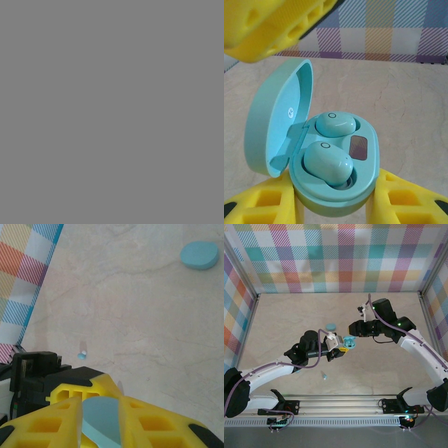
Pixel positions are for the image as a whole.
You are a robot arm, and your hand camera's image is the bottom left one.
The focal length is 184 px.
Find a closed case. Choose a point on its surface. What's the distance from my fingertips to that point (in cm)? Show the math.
Where the fingertips would meet: pixel (99, 405), depth ≈ 9.3 cm
Closed case: pixel (199, 255), depth ≈ 30.4 cm
Forward = object depth - fingertip depth = 30.4 - 9.3 = 21.1 cm
Right of the fingertips ≈ 17.1 cm
Down from the fingertips ≈ -17.1 cm
Straight-line distance = √(forward² + right² + down²) = √(21.1² + 17.1² + (-17.1)²) = 32.1 cm
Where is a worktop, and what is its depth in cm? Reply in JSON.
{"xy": [145, 317], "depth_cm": 38.0}
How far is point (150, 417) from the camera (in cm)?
7.0
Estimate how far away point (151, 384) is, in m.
0.350
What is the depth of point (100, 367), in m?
0.437
